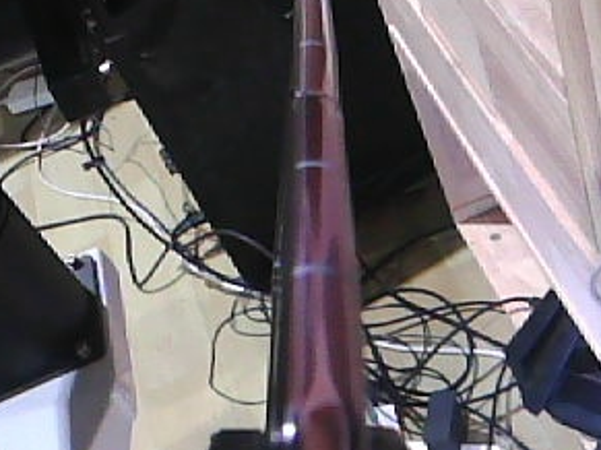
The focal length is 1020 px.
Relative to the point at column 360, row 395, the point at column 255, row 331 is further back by 145 centimeters.
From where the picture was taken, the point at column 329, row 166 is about 14 centimeters away.
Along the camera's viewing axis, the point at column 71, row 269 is 56 centimeters out.
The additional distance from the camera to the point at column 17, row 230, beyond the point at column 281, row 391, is 40 centimeters.
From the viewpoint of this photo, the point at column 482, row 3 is 66 centimeters away.
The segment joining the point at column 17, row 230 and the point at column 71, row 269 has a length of 6 centimeters.
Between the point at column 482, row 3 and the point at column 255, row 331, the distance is 97 centimeters.
